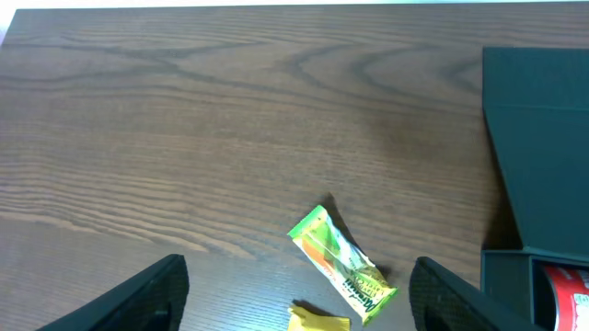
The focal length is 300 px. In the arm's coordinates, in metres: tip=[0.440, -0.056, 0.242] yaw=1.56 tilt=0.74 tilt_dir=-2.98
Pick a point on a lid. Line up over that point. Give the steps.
Lid: at (537, 77)
Going straight down, the gripper lands at: (327, 257)
Error right in the image ~ 0.244 m
Error up in the image ~ 0.201 m
Image right, in the arm's axes = (cos(yaw), sin(yaw)) = (cos(1.56), sin(1.56)) = (0.011, 1.000)
Image up, in the arm's axes = (-sin(yaw), cos(yaw)) = (-1.000, 0.011)
Move = error right * image right + error up * image up = 0.244 * (0.011, 1.000) + 0.201 * (-1.000, 0.011) = (-0.198, 0.246) m
New position = tip + move = (0.440, -0.056) + (-0.198, 0.246) = (0.242, 0.190) m
Length of the move = sqrt((-0.198)**2 + 0.246**2) = 0.316 m
Already lined up (within 0.02 m)? 0.316 >= 0.02, so no
